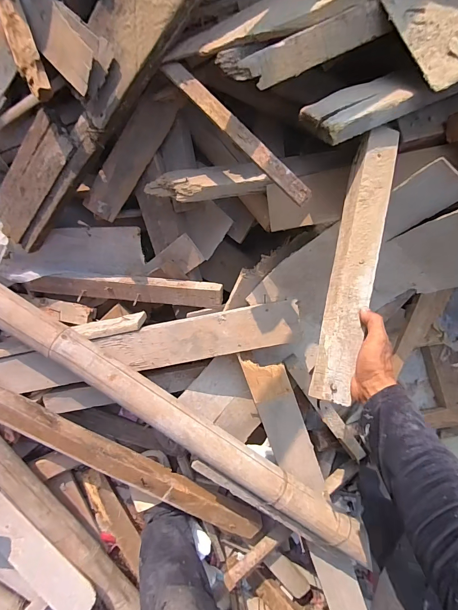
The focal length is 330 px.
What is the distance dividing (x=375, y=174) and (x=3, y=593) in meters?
1.408

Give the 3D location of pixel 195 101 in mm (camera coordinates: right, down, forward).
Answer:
(-60, -354, 599)

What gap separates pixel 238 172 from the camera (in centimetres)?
69.7

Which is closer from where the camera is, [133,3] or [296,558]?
[133,3]

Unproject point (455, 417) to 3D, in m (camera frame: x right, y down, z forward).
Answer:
(0.705, 0.356, 1.025)

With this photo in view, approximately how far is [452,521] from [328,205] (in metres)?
0.532

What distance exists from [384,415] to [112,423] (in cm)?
80.5

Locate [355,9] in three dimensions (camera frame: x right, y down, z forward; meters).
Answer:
(0.180, -0.421, 0.504)

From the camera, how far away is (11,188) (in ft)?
2.437

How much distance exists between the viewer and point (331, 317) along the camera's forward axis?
0.513 meters

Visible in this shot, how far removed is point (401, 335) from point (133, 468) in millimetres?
765

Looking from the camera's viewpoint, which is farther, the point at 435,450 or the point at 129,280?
the point at 129,280

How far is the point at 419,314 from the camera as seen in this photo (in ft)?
2.577

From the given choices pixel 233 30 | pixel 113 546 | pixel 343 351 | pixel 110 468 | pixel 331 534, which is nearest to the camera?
pixel 343 351

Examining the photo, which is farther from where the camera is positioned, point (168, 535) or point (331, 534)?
point (168, 535)

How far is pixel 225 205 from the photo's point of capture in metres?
0.838

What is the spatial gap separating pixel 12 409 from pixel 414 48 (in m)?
1.054

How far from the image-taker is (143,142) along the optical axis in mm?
762

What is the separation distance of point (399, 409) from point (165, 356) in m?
0.521

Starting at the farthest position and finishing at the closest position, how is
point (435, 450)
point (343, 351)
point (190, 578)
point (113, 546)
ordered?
point (113, 546)
point (190, 578)
point (343, 351)
point (435, 450)

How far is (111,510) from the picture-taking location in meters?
0.965

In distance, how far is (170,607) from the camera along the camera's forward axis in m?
0.547

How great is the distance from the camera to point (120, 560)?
3.179ft
